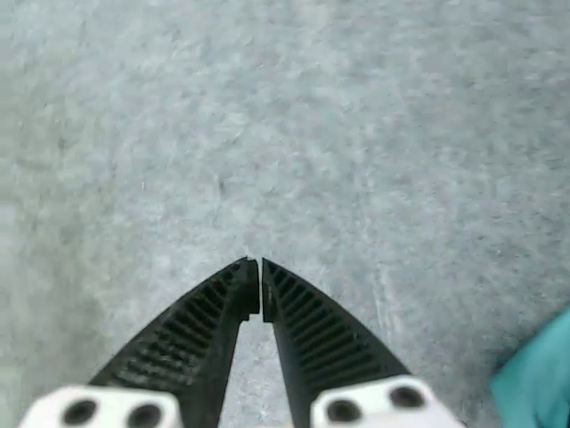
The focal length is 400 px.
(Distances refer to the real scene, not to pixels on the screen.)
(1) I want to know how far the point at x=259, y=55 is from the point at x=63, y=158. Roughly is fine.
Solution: 16 centimetres
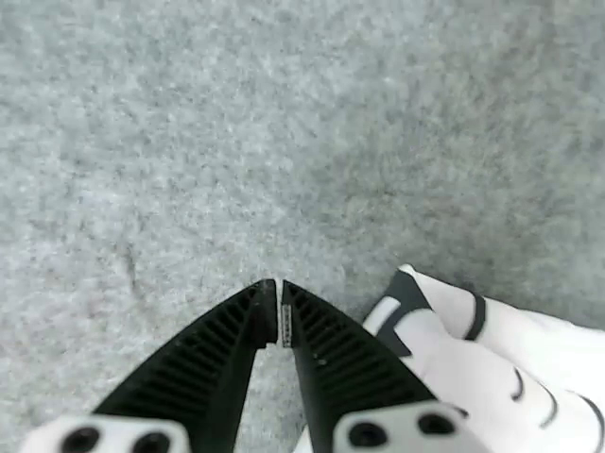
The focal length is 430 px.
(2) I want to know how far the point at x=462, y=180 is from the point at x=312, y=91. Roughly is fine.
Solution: 6 centimetres
